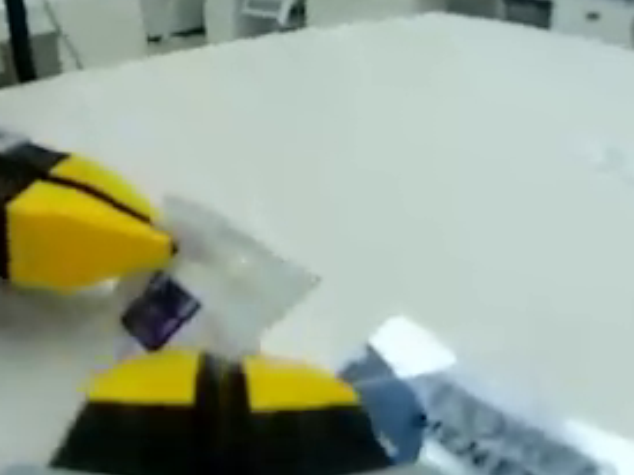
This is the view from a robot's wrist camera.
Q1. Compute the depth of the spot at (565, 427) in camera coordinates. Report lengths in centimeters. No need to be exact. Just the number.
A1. 12

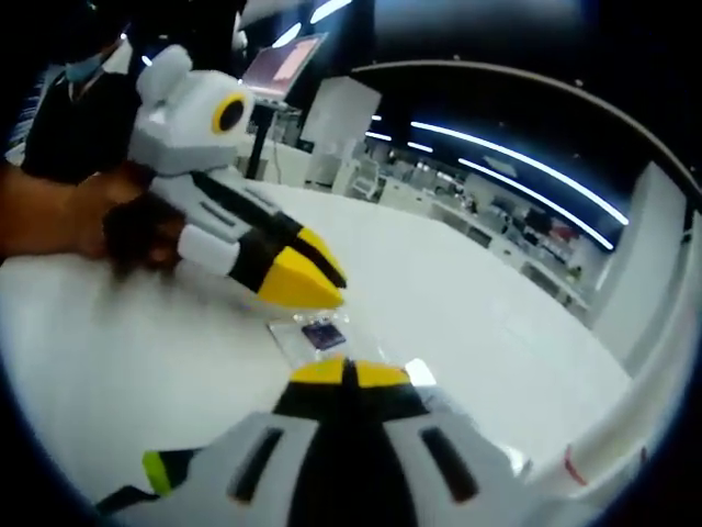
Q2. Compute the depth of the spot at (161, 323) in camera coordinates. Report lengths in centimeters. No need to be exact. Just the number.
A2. 10

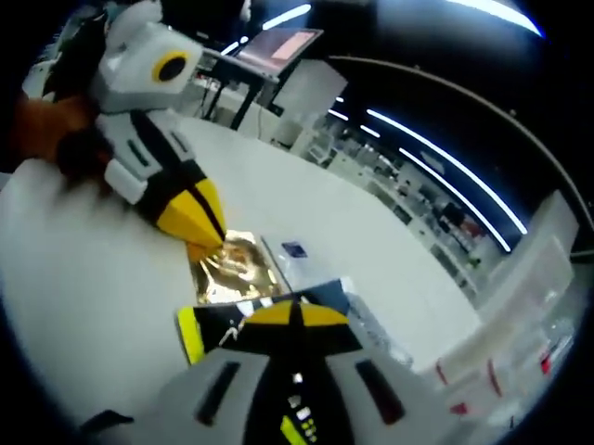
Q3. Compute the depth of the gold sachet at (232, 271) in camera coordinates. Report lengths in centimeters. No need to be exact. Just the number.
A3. 13

